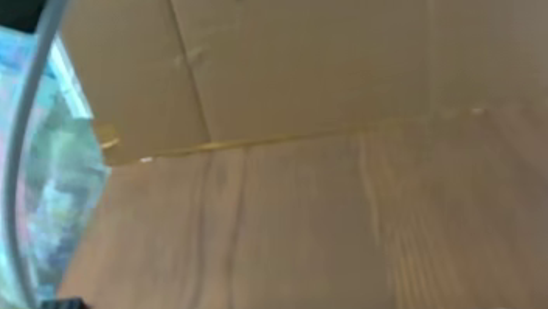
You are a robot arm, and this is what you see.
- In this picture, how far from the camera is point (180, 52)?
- About 0.842 m
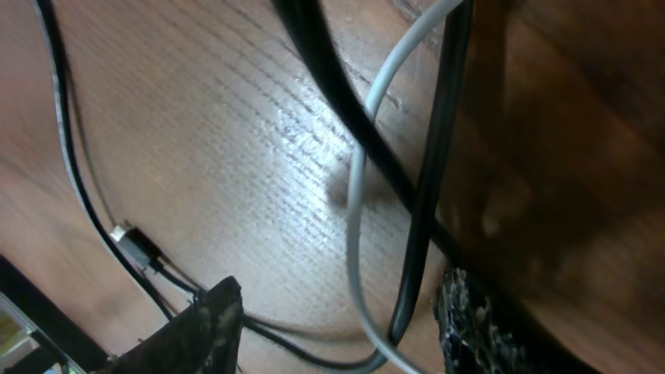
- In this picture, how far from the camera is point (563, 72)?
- About 0.064 m
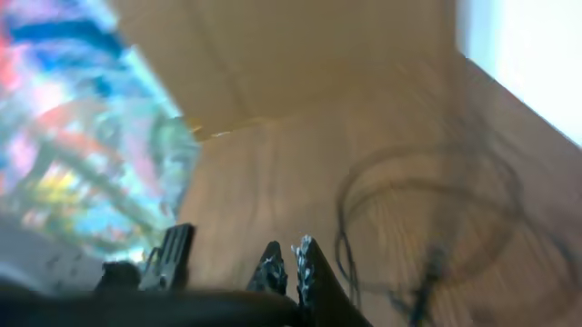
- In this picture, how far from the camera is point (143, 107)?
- About 0.895 m
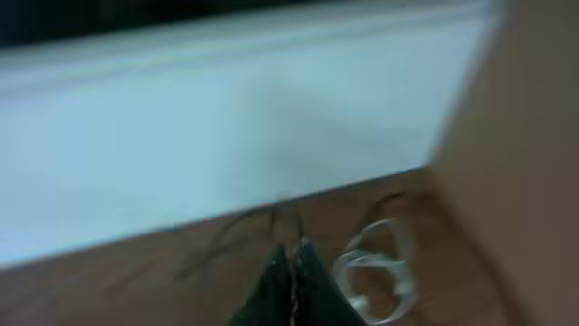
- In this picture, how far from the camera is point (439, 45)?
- About 0.435 m
